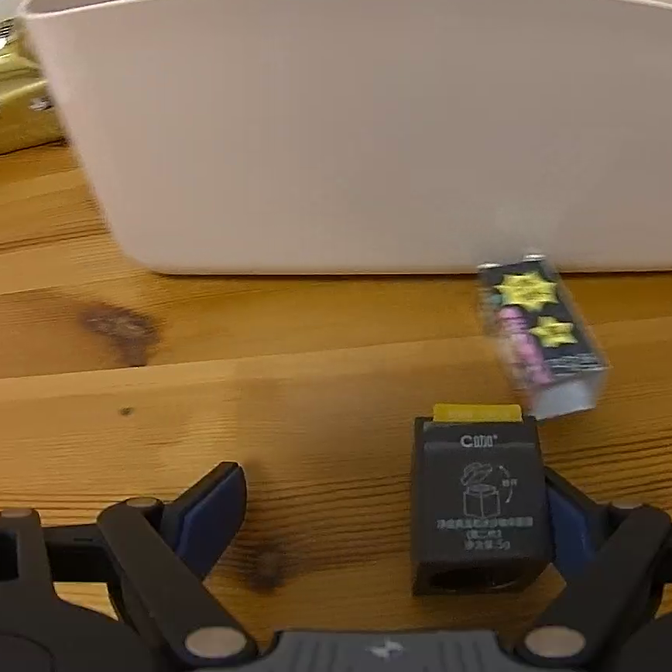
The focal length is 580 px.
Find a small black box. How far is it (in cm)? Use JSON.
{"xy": [478, 474], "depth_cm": 13.3}
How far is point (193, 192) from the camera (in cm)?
17.9
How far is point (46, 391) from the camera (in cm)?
18.9
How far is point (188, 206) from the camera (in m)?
0.185
